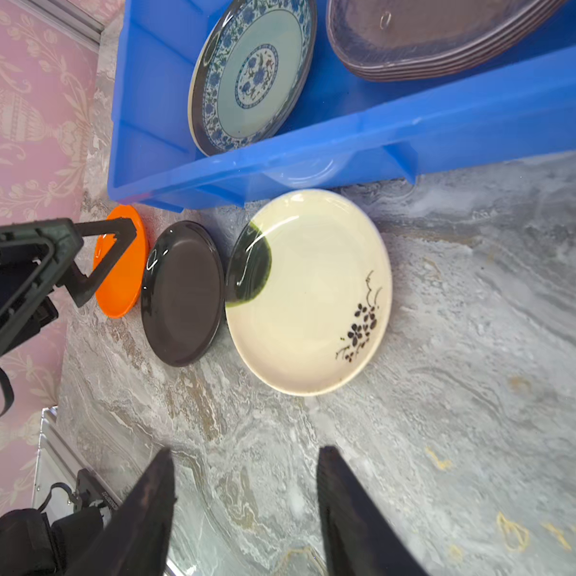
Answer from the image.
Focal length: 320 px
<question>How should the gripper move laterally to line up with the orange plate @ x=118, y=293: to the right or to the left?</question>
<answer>Left.</answer>
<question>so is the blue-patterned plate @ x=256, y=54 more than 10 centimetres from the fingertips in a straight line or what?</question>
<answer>Yep.</answer>
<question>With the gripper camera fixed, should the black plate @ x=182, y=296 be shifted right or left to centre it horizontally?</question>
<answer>Right.</answer>
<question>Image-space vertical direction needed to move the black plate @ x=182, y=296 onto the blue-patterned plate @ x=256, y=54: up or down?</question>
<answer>Up.</answer>
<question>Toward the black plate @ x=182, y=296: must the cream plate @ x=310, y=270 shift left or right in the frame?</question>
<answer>Left.</answer>
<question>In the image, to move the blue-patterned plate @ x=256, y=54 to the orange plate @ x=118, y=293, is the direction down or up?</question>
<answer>Down.</answer>
